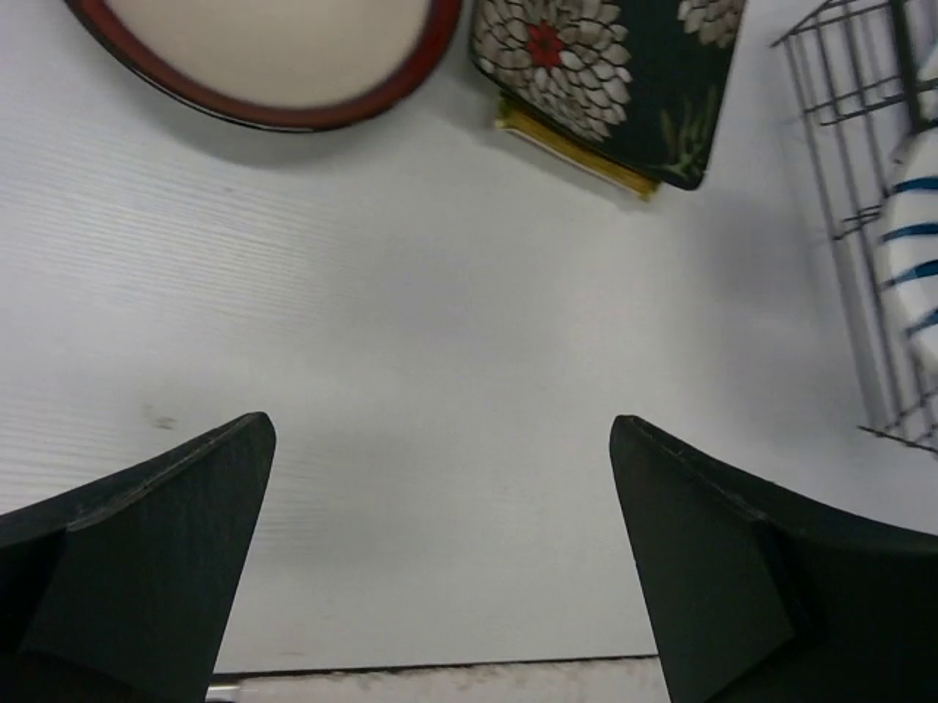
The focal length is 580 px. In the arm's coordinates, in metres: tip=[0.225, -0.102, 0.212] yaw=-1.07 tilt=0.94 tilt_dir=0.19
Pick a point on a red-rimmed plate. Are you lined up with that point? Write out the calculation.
Red-rimmed plate: at (266, 60)
Spot straight below the gripper: (321, 386)
Offset right in the image ≈ -0.033 m
Offset up in the image ≈ 0.178 m
Image right, in the arm's axes = (cos(yaw), sin(yaw)) = (cos(-1.07), sin(-1.07)) = (0.480, -0.877)
Image up, in the arm's axes = (-sin(yaw), cos(yaw)) = (0.877, 0.480)
Move = offset right * image right + offset up * image up = -0.033 * (0.480, -0.877) + 0.178 * (0.877, 0.480) = (0.140, 0.114) m
New position = tip + move = (0.225, -0.102) + (0.140, 0.114) = (0.365, 0.012) m
Length of the move = sqrt(0.140^2 + 0.114^2) = 0.181 m
Lined up (within 0.02 m)? 0.181 >= 0.02, so no
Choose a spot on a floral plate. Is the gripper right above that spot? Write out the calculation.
Floral plate: at (616, 75)
Spot straight below the gripper: (321, 386)
Offset right in the image ≈ 0.180 m
Offset up in the image ≈ 0.200 m
Image right, in the arm's axes = (cos(yaw), sin(yaw)) = (cos(-1.07), sin(-1.07)) = (0.480, -0.877)
Image up, in the arm's axes = (-sin(yaw), cos(yaw)) = (0.877, 0.480)
Move = offset right * image right + offset up * image up = 0.180 * (0.480, -0.877) + 0.200 * (0.877, 0.480) = (0.262, -0.062) m
New position = tip + move = (0.225, -0.102) + (0.262, -0.062) = (0.487, -0.164) m
Length of the move = sqrt(0.262^2 + (-0.062)^2) = 0.269 m
Lined up (within 0.02 m)? 0.269 >= 0.02, so no
